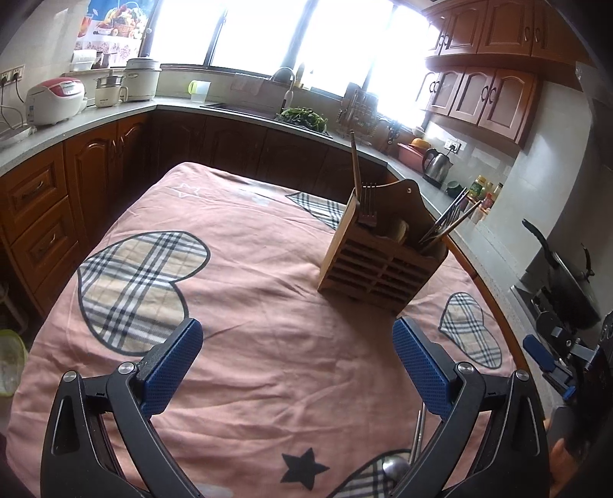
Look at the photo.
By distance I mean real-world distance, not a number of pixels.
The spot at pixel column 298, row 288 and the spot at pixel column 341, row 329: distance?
It comes to 8.2 cm.
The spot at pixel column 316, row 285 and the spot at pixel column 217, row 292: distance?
It comes to 14.5 cm.
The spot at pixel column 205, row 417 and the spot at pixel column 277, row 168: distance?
It comes to 130.8 cm.
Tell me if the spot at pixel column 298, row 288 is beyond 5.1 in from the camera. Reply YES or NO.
YES
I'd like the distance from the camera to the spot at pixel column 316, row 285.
The camera is 34.5 cm from the spot at pixel column 316, row 285.
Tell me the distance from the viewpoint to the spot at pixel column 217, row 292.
It's about 27.2 cm away.
